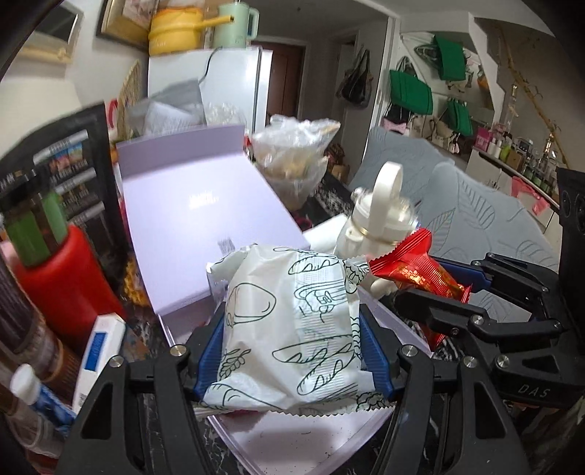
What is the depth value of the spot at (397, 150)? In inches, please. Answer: 30.0 in
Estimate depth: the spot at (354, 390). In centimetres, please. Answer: 6.8 cm
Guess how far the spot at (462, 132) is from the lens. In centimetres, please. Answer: 157.5 cm
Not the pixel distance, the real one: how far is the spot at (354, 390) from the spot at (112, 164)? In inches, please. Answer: 13.5 in
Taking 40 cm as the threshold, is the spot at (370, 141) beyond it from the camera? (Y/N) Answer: Y
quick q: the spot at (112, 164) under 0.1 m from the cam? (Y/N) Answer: N
